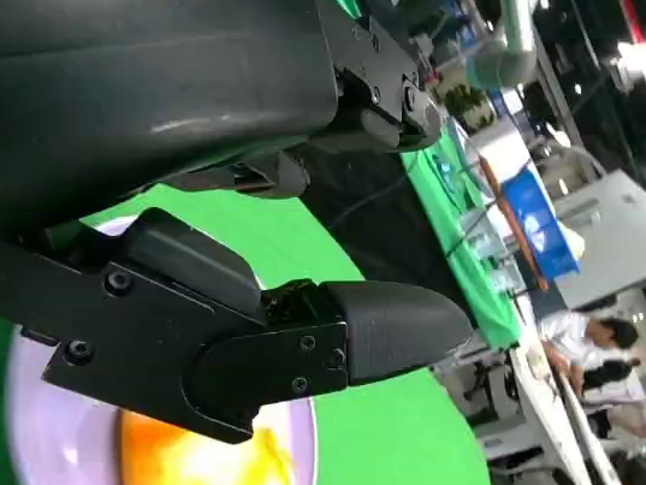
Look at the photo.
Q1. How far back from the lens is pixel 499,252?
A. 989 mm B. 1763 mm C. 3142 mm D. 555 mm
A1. A

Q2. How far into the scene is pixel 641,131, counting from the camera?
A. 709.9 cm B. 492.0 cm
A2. B

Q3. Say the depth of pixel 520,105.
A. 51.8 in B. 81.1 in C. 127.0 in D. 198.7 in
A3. D

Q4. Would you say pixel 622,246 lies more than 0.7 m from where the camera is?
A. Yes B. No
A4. A

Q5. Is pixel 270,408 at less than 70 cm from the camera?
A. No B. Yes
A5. B

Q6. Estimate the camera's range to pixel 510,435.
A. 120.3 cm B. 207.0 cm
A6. A

